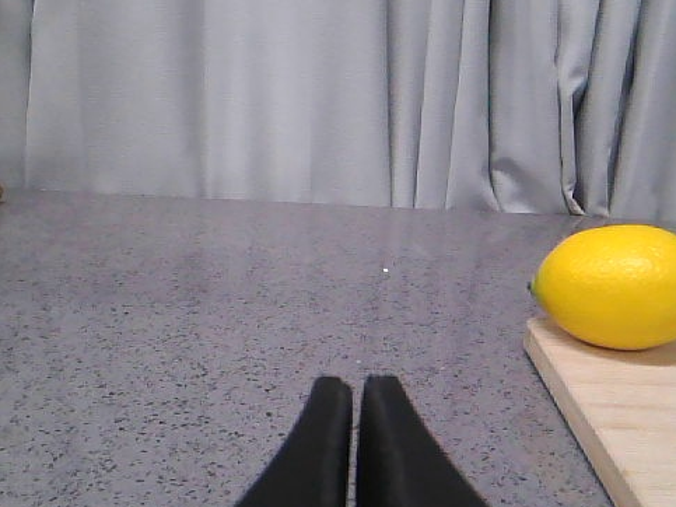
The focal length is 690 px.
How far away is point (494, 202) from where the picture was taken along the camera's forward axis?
73.1 centimetres

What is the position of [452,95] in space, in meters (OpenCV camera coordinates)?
(0.115, -0.158, 0.684)

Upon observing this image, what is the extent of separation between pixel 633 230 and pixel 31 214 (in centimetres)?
50.9

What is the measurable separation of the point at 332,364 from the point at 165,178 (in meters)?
0.400

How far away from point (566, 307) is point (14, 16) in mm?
575

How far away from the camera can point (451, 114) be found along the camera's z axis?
69.1 cm

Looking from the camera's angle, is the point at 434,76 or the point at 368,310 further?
the point at 434,76

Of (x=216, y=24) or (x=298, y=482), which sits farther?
(x=216, y=24)

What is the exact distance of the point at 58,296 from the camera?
1.507 feet

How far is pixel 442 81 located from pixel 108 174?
1.151ft

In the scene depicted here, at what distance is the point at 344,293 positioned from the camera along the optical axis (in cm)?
48.5

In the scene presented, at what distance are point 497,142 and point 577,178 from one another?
0.092 metres

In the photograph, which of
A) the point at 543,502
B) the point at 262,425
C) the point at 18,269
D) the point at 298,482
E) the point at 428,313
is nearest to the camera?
the point at 298,482

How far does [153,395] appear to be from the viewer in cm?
34.5

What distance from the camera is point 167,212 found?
0.659 meters

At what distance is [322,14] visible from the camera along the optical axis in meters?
0.662

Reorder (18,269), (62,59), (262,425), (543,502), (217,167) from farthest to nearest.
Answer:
(217,167)
(62,59)
(18,269)
(262,425)
(543,502)

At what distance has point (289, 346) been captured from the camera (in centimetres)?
40.4

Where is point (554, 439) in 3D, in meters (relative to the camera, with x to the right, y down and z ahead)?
(0.101, 0.086, 0.324)

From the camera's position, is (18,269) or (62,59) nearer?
(18,269)

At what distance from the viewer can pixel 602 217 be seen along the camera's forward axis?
0.723m

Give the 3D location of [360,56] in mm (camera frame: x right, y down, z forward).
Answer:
(22, -194, 675)

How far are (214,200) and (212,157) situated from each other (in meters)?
0.047
